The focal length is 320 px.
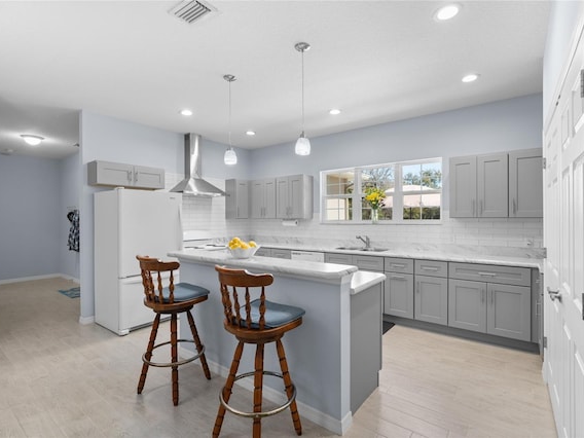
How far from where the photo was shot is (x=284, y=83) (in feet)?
11.5

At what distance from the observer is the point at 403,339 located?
12.1 feet

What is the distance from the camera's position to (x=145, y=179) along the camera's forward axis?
4766 mm

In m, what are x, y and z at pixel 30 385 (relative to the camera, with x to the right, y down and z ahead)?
(-2.22, 1.41, 2.80)

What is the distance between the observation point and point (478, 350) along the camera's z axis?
3.40 meters

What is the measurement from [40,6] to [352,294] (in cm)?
291

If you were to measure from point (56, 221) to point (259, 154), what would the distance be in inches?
207

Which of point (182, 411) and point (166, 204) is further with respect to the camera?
point (166, 204)

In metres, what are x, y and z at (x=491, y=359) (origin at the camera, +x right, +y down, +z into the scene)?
(1.97, 1.38, 3.17)

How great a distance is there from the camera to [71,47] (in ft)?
9.17

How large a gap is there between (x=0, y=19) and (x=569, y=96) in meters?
3.65

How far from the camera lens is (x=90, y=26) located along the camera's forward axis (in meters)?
2.49

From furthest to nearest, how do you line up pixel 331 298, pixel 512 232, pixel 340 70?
1. pixel 512 232
2. pixel 340 70
3. pixel 331 298

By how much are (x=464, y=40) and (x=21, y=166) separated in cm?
879

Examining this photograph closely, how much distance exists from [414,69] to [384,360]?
9.40 ft

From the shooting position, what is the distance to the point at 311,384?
7.36ft

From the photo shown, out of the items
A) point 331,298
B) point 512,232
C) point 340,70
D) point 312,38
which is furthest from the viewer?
point 512,232

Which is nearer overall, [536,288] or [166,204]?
[536,288]

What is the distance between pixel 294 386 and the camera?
7.36ft

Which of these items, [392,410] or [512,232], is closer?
[392,410]

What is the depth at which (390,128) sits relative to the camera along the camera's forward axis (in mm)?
4890

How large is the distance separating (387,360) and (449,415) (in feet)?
3.01

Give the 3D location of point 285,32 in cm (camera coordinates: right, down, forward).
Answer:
(-5, -147, 255)
